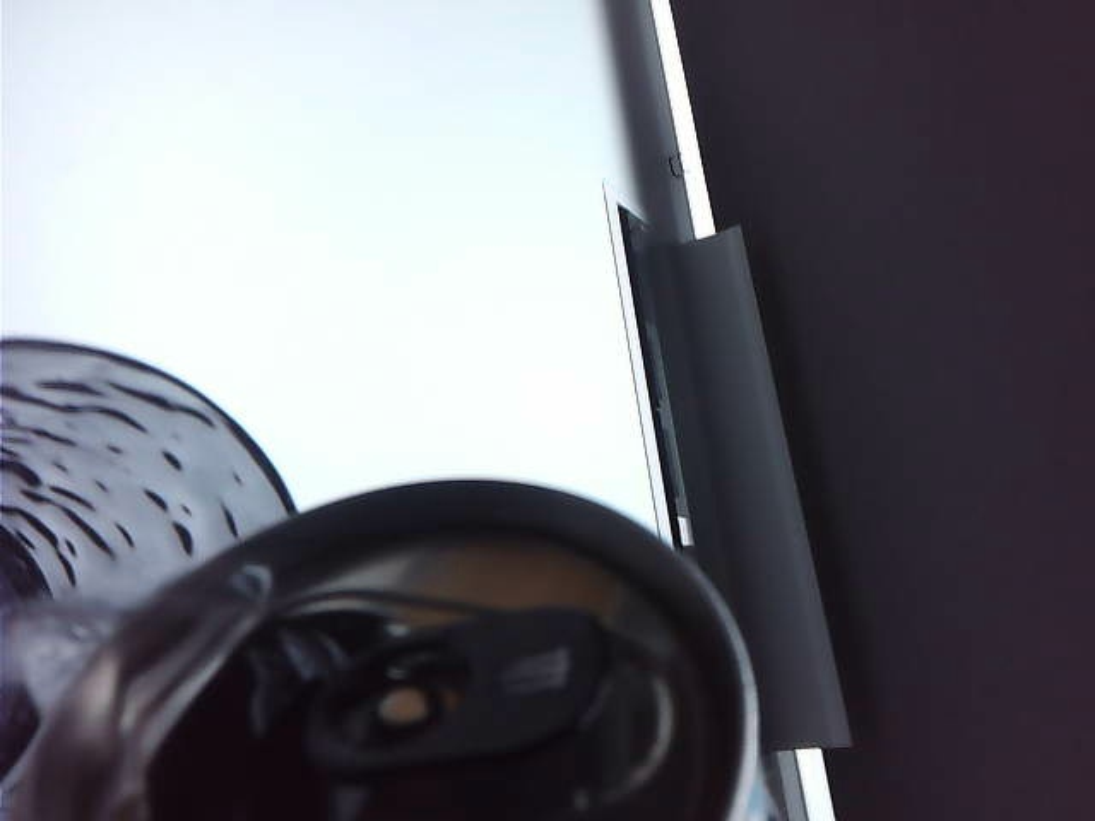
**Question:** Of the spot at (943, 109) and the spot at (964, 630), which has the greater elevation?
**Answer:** The spot at (943, 109).

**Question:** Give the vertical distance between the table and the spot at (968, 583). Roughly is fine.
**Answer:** Roughly 14 cm.

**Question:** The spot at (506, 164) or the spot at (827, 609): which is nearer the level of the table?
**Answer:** The spot at (506, 164).

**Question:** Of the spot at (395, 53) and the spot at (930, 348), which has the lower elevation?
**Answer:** The spot at (395, 53).

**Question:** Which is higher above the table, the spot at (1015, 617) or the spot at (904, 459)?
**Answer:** The spot at (1015, 617).

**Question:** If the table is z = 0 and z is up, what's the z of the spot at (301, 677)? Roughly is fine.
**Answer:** Roughly 14 cm.

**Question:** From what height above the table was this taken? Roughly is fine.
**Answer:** Roughly 20 cm.

